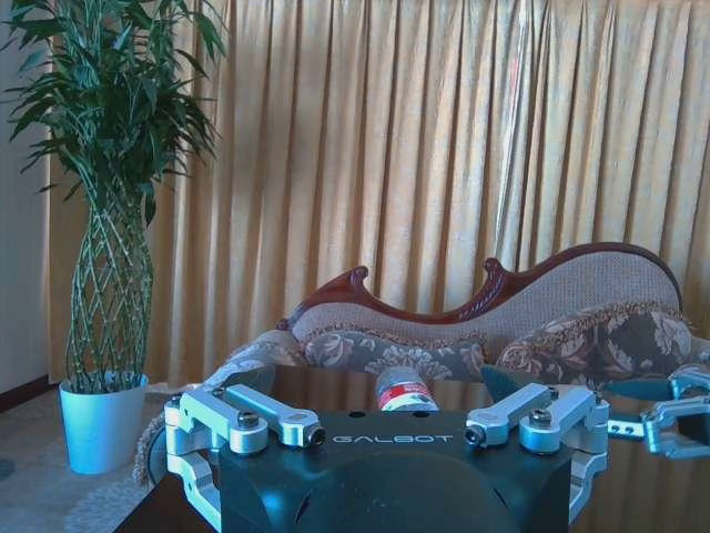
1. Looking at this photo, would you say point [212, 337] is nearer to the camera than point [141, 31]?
Nope.
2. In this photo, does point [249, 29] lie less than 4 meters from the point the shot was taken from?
Yep.
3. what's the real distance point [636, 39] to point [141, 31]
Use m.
About 2.44 meters.
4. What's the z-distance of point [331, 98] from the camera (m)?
About 2.36 meters.
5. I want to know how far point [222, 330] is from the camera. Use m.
About 2.47 meters.
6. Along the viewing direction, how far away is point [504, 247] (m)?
About 2.36 meters.
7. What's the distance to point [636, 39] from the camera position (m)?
About 2.29 meters.
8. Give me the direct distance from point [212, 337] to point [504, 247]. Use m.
About 1.69 meters.
